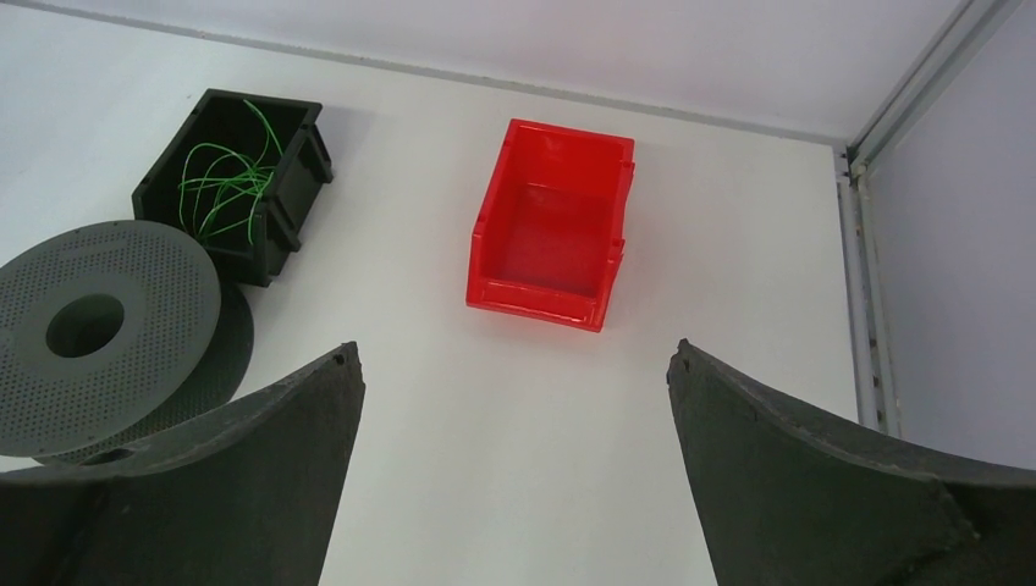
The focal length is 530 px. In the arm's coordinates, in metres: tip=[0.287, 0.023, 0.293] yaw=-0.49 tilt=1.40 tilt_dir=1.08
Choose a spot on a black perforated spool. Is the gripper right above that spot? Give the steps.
Black perforated spool: pixel (109, 292)
Where the gripper would land: (520, 499)
Offset right in the picture ≈ -0.327 m
Offset up in the picture ≈ 0.144 m
Picture right, in the arm's axes = (cos(yaw), sin(yaw)) = (cos(-0.49), sin(-0.49)) = (0.882, -0.471)
Picture up, in the arm's axes = (-sin(yaw), cos(yaw)) = (0.471, 0.882)
Move = offset right × picture right + offset up × picture up = -0.327 × (0.882, -0.471) + 0.144 × (0.471, 0.882) = (-0.221, 0.281) m
Target = tip + move = (0.287, 0.023) + (-0.221, 0.281) = (0.066, 0.304) m
Length of the move = √((-0.221)² + 0.281²) = 0.357 m
Lined up (within 0.02 m)? 0.357 ≥ 0.02, so no
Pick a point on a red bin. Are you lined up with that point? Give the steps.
Red bin: pixel (549, 241)
Where the gripper would land: (520, 499)
Offset right in the picture ≈ 0.028 m
Offset up in the picture ≈ 0.241 m
Picture right, in the arm's axes = (cos(yaw), sin(yaw)) = (cos(-0.49), sin(-0.49)) = (0.882, -0.471)
Picture up, in the arm's axes = (-sin(yaw), cos(yaw)) = (0.471, 0.882)
Move = offset right × picture right + offset up × picture up = 0.028 × (0.882, -0.471) + 0.241 × (0.471, 0.882) = (0.138, 0.199) m
Target = tip + move = (0.287, 0.023) + (0.138, 0.199) = (0.425, 0.222) m
Length of the move = √(0.138² + 0.199²) = 0.242 m
Lined up (within 0.02 m)? 0.242 ≥ 0.02, so no
